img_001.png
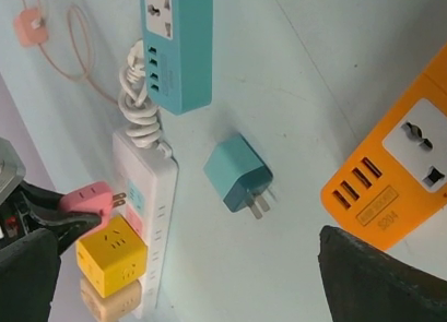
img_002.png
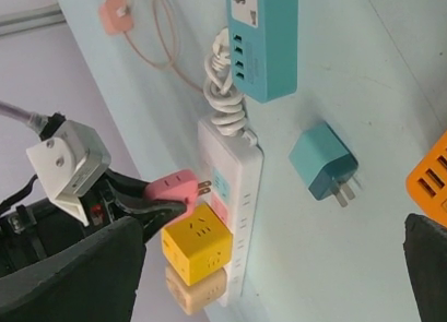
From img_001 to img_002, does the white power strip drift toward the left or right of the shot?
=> right
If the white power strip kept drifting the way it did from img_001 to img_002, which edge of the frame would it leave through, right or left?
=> right
